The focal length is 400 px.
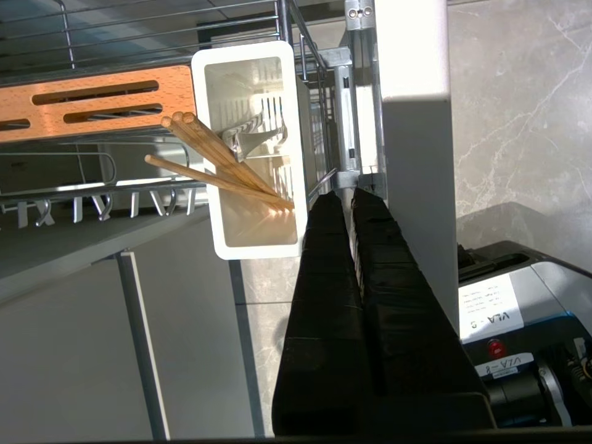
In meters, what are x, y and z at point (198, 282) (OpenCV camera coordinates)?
(-0.166, 0.102, 0.689)

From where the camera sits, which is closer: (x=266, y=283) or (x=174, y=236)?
(x=174, y=236)

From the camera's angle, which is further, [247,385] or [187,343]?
[247,385]

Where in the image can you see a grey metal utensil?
(256, 138)

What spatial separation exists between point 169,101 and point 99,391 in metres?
0.320

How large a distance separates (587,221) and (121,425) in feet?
2.957

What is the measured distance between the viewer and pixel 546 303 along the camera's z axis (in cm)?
60.7

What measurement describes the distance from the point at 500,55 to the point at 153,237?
705mm

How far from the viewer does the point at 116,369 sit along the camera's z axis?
0.471 meters

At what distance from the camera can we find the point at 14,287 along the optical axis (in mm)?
374

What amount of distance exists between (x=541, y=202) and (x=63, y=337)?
84.4 cm

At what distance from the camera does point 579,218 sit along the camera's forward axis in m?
0.798

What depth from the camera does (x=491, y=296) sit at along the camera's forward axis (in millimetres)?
620

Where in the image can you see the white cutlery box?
[248, 234]

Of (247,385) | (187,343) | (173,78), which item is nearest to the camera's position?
(173,78)

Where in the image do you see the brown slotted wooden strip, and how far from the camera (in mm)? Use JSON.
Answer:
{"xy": [55, 108], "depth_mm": 351}

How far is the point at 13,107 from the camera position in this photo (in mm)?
357

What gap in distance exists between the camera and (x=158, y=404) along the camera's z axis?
541mm

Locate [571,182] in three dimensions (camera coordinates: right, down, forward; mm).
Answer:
(555, -79, 779)

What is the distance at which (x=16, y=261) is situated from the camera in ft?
1.363
